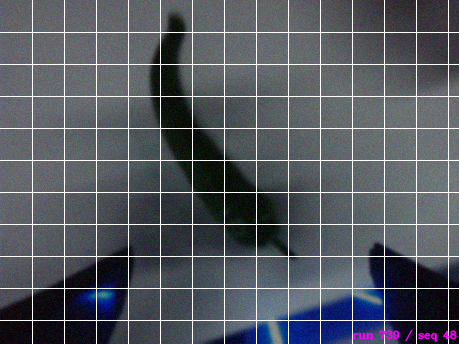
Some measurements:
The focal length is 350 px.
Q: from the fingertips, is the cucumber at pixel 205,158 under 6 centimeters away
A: No
